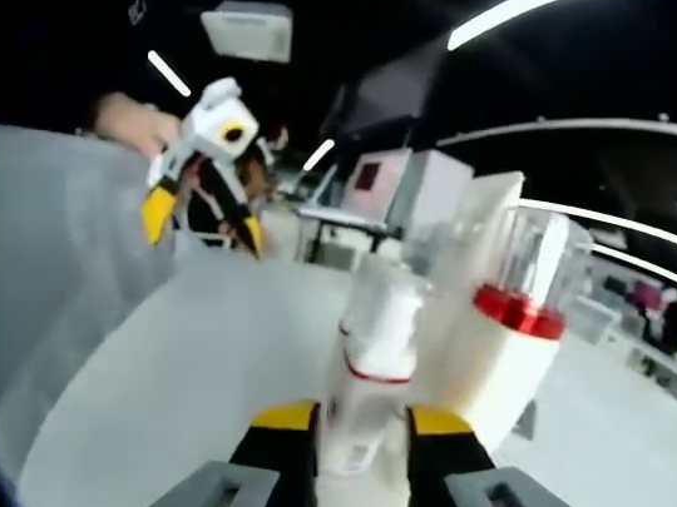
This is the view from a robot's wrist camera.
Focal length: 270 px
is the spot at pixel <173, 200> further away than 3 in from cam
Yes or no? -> Yes
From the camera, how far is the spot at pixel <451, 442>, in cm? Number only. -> 6.6
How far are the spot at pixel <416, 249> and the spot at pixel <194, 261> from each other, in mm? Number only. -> 3874
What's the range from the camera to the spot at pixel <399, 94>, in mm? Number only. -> 691
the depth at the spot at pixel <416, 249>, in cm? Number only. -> 401.7
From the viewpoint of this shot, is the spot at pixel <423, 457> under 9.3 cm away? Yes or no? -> Yes
